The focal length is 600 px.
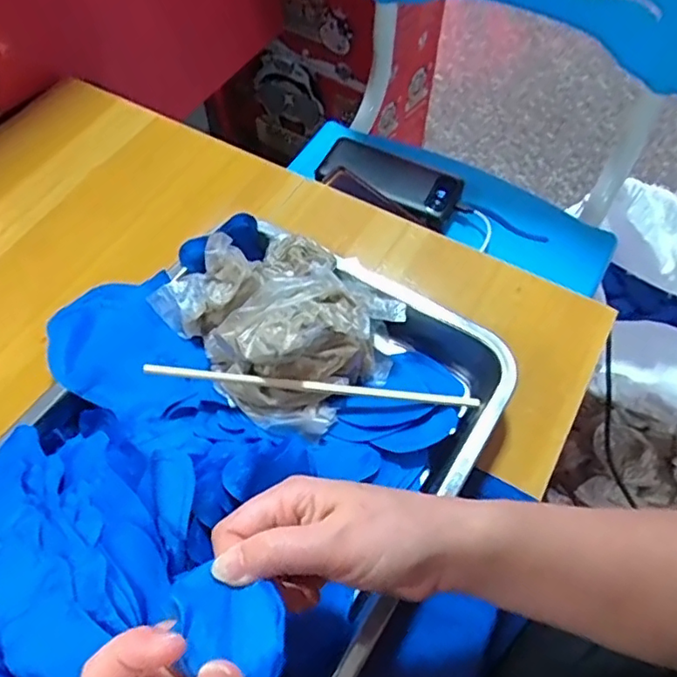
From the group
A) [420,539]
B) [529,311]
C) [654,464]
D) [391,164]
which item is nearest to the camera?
[420,539]

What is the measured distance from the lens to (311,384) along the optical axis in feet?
1.338

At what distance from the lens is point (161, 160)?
0.636m

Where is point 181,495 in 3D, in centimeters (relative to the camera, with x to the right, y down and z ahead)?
(-8.2, 8.2, 31.5)

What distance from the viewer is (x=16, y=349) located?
1.605 feet

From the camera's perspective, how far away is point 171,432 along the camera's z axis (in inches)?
15.67

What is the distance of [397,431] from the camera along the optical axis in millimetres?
416

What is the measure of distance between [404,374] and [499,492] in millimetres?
108

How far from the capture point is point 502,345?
439 millimetres

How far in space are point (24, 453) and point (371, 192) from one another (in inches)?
18.91

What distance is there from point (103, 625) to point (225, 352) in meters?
0.185

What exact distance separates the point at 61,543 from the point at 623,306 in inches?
48.28

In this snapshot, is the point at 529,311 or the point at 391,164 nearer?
the point at 529,311

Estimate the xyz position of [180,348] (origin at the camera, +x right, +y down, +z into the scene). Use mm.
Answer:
(-118, 7, 447)

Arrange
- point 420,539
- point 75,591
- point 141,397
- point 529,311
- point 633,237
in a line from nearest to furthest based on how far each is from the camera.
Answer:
point 420,539
point 75,591
point 141,397
point 529,311
point 633,237

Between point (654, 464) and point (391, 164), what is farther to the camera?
point (654, 464)

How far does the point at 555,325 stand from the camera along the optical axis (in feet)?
1.693

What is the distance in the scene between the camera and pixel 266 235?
1.667ft

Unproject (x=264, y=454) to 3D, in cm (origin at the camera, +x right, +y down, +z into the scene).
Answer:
(-4.5, 7.0, 36.5)

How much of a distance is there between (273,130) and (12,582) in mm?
1304

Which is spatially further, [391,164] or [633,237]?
[633,237]

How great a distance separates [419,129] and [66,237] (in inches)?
48.76

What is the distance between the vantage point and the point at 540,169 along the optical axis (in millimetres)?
1890
